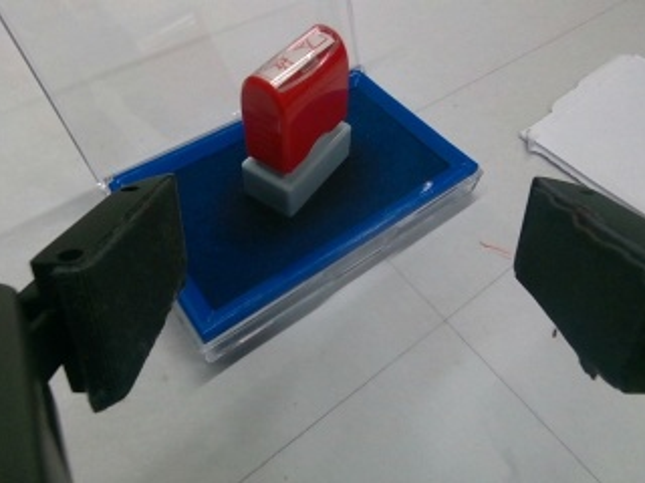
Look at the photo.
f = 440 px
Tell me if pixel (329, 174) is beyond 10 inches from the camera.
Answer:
nope
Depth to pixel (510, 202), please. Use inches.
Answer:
about 7.8 inches
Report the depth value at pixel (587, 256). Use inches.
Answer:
about 3.1 inches
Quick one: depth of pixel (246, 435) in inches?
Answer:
about 5.5 inches
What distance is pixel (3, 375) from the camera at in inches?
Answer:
about 2.1 inches
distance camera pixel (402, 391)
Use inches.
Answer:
about 5.9 inches
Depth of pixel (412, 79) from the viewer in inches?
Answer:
about 9.7 inches
